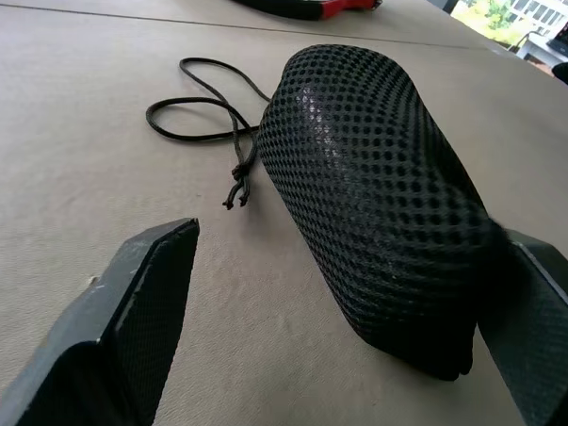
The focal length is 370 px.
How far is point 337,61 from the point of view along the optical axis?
126 millimetres

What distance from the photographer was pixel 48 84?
153mm

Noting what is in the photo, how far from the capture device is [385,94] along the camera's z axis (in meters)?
0.12

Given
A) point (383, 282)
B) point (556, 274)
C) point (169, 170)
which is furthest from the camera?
point (169, 170)

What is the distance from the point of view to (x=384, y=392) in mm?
112

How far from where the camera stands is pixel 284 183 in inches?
5.10

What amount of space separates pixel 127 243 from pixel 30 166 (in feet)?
0.23

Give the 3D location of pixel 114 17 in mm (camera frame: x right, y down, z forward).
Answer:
(-98, -113, 213)

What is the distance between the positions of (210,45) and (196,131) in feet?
0.32

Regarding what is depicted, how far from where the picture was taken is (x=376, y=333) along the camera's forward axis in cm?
10.3

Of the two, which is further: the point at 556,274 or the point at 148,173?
the point at 148,173

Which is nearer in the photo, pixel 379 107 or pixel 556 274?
pixel 556 274

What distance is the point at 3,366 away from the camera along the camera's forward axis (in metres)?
0.08

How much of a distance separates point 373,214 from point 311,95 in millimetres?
51

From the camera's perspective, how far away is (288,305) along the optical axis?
4.86 inches

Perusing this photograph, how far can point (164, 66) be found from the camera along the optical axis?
0.20 meters

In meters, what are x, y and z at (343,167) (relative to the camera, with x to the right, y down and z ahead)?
(0.017, -0.013, 0.107)

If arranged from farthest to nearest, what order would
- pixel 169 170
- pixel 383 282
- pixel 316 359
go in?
pixel 169 170 → pixel 316 359 → pixel 383 282

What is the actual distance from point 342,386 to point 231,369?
34 mm

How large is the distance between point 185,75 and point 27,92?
0.07m

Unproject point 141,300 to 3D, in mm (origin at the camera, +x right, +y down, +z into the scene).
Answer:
(-26, 16, 67)

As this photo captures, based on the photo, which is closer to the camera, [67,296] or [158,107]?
[67,296]
